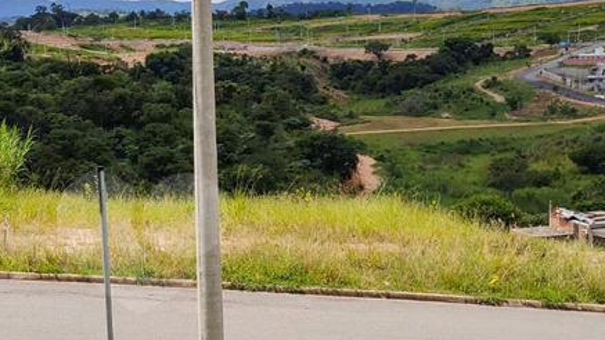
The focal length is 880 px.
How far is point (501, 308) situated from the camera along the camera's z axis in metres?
13.7

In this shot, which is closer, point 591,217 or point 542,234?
point 542,234

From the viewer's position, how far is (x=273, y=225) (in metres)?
16.2

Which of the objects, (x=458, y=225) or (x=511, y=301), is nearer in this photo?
(x=511, y=301)

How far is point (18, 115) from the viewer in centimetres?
3544

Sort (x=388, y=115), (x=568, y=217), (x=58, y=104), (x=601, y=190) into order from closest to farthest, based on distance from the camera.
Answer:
1. (x=568, y=217)
2. (x=58, y=104)
3. (x=601, y=190)
4. (x=388, y=115)

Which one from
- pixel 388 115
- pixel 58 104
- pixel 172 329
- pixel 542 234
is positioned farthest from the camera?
pixel 388 115

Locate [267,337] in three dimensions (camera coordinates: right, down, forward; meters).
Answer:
(-0.42, 2.04, 10.65)

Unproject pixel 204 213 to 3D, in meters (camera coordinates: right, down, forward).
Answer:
(-0.73, 0.32, 6.52)

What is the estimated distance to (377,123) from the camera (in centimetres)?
7636

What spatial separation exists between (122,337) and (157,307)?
1.68m

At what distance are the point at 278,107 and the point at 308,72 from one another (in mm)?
25504

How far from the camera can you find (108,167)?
102ft

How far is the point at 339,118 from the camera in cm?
7364

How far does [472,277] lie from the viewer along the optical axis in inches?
573

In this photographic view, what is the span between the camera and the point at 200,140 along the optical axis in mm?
6429

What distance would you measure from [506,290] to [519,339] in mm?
2745

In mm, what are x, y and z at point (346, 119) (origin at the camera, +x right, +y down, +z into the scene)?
(3439, -4097, 74955)

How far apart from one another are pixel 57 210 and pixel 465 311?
25.1 feet

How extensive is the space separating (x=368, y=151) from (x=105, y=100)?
25.8 meters

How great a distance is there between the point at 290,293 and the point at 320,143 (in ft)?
112

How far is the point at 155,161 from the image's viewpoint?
32939 millimetres

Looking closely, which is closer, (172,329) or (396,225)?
(172,329)
